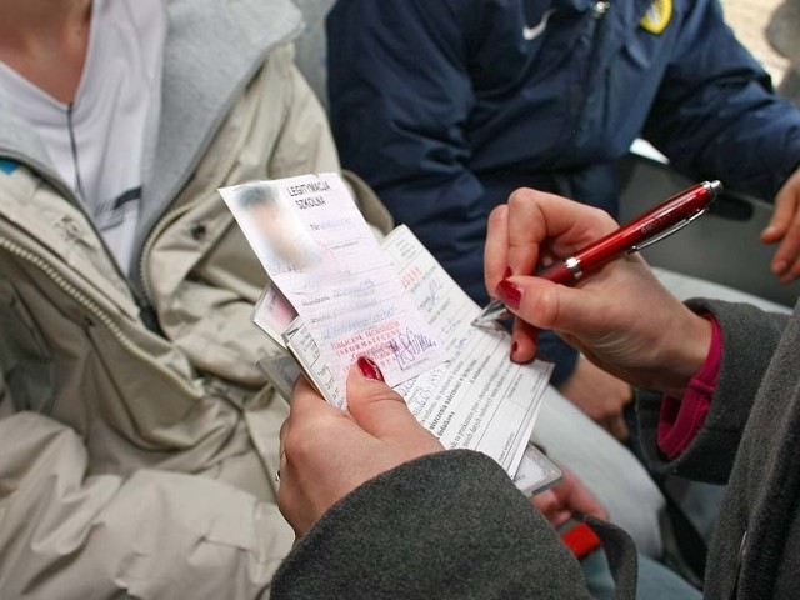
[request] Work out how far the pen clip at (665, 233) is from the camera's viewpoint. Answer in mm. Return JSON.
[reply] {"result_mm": 478}
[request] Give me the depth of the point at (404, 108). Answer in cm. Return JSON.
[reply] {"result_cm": 63.6}
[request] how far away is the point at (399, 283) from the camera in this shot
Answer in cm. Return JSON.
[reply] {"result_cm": 44.8}
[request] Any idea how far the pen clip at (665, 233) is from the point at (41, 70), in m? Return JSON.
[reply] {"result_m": 0.327}
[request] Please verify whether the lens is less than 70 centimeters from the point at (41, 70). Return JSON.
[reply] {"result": true}
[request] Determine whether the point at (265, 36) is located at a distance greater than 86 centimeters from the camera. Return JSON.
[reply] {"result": false}
